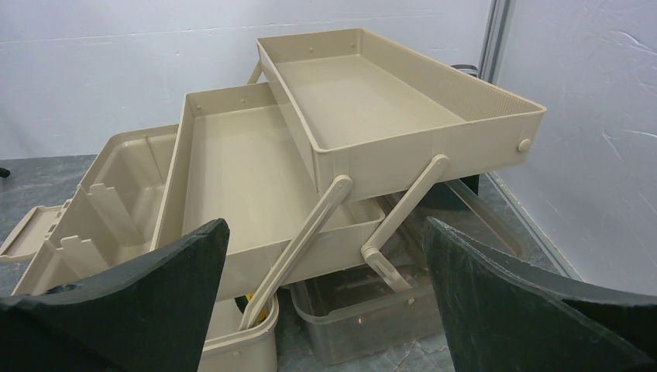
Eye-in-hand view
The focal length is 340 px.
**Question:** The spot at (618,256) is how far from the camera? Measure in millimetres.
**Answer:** 383

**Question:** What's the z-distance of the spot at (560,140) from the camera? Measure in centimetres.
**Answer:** 46.7

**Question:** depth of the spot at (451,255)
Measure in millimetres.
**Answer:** 115

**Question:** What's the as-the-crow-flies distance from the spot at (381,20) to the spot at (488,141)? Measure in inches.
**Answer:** 18.1

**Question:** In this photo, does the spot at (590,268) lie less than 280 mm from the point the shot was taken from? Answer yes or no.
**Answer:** No

